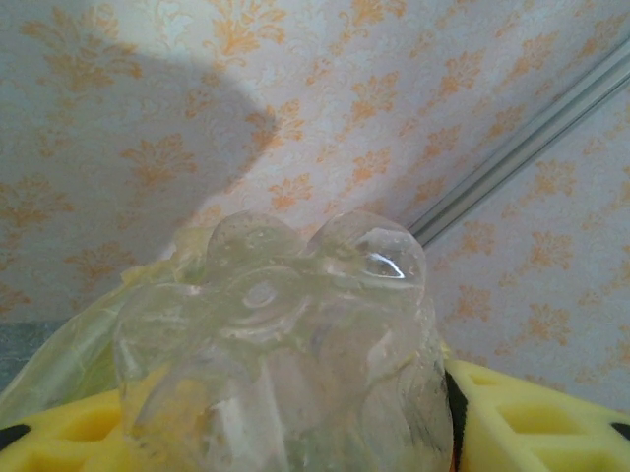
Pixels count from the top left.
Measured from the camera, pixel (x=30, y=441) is 6.2 cm away.
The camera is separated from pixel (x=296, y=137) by 33.9 cm.
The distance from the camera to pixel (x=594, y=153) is 47.3 cm.
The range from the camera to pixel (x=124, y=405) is 7.3 cm.
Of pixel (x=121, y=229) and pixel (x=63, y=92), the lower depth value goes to pixel (x=63, y=92).
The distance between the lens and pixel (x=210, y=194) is 34.7 cm.
